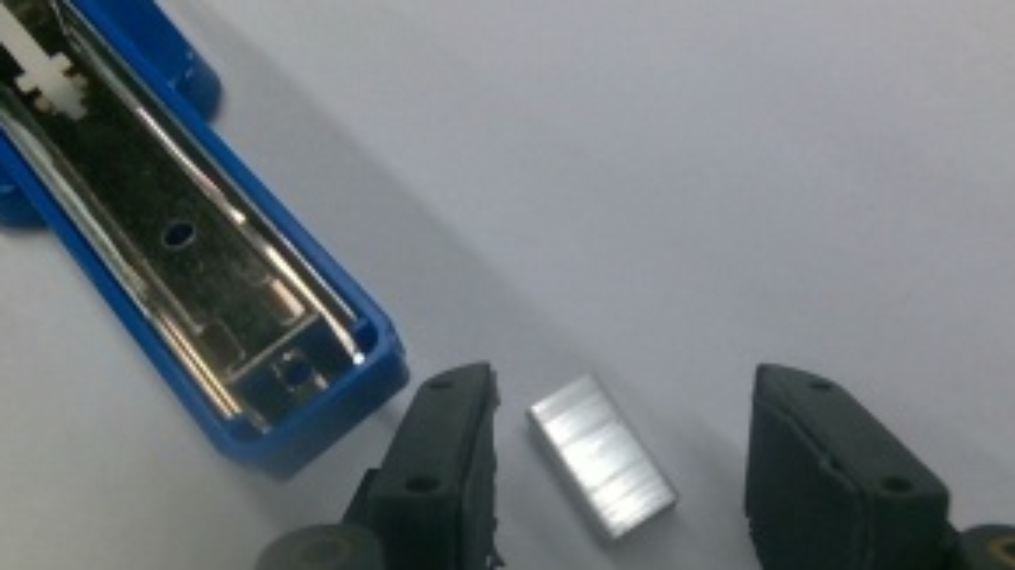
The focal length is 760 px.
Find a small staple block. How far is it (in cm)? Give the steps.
Location: (621, 487)
Opposite edges: (557, 394), (642, 518)
Span in the image = √((642 - 557)² + (518 - 394)²) = 150 px
Physical span ≈ 2.4 cm
Depth = focal length · physical span / span in the image = 760 · 2.4 / 150 = 12.2 cm
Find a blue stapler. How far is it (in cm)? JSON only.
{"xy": [22, 54], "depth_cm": 11.6}
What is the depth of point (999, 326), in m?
0.13
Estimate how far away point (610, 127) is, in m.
0.15
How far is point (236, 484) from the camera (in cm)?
12.3
